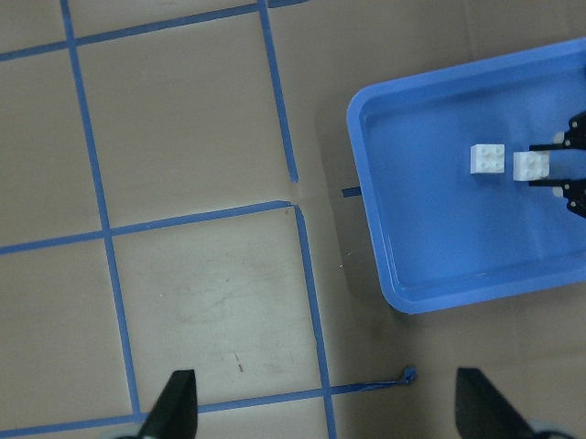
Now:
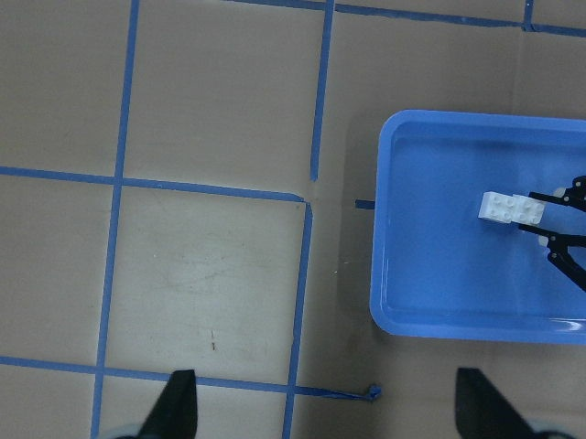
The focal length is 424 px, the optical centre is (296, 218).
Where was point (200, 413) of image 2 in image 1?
[245, 436]
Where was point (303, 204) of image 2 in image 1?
[291, 208]
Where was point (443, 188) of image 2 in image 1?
[426, 155]
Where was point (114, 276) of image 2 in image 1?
[128, 325]
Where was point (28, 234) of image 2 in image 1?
[37, 305]
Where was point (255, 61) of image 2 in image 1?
[207, 79]
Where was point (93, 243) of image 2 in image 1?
[100, 298]
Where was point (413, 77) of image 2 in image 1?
[367, 51]
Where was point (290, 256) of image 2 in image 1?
[292, 262]
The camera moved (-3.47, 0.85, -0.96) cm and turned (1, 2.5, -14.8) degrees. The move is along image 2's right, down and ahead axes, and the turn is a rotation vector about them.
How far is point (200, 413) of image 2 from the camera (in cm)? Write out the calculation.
Same point in image 1: (245, 436)
Lens distortion: small
Without the rotation = (245, 436) rotated by (-1, -2.5, 14.8) degrees = (170, 424)
Parallax in x = 170 − 200 = -30 px
Pixels from centre = 170 − 296 = -126 px
Depth = (focal length × move right − pixels from centre × move ahead) ÷ parallax = (424 × (-3.47) − (-126) × (-0.96)) ÷ (-30) = (-1471.28 − 120.96) ÷ (-30) = -1592.24 ÷ (-30) = 53.1 cm
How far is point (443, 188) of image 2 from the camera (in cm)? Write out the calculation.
Same point in image 1: (426, 155)
Lens distortion: small
Without the rotation = (426, 155) rotated by (-1, -2.5, 14.8) degrees = (417, 196)
Parallax in x = 417 − 443 = -26 px
Pixels from centre = 417 − 296 = 121 px
Depth = (focal length × move right − pixels from centre × move ahead) ÷ parallax = (424 × (-3.47) − 121 × (-0.96)) ÷ (-26) = (-1471.28 − (-116.16)) ÷ (-26) = -1355.12 ÷ (-26) = 52.1 cm
